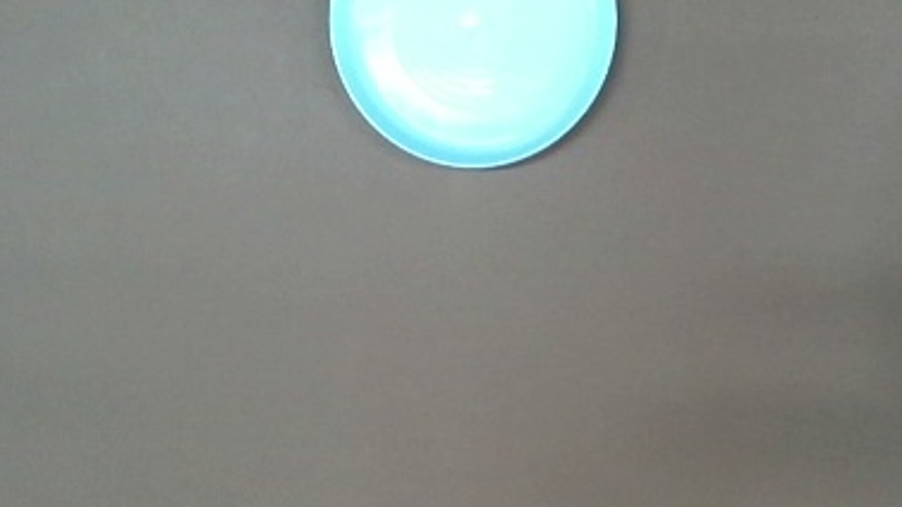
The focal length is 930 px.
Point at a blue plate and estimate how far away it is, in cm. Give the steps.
Location: (474, 20)
Edges: (328, 20), (618, 20)
Size in the image = 618 - 328 = 290 px
Actual size ~ 18.7 cm
Depth = focal length * actual size / size in the image = 930 * 18.7 / 290 = 60.0 cm
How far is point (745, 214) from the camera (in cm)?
62.3
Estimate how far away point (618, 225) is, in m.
0.63
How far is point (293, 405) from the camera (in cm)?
65.4
